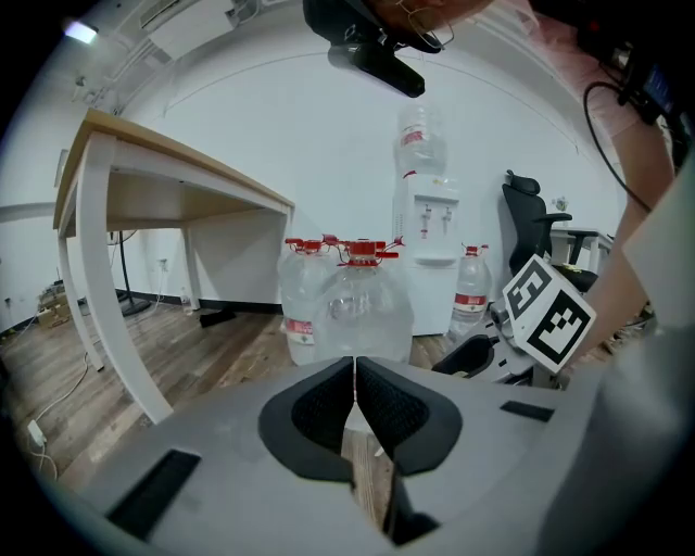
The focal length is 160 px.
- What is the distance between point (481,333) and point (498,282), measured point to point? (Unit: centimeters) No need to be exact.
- About 134 cm apart.
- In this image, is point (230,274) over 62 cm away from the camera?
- Yes
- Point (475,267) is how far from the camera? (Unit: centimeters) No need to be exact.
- 78 cm.
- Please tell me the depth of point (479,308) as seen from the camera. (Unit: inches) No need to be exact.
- Its depth is about 30 in.
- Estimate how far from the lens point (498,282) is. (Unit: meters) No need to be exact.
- I'd say 1.05 m.
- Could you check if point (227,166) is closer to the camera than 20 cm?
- No
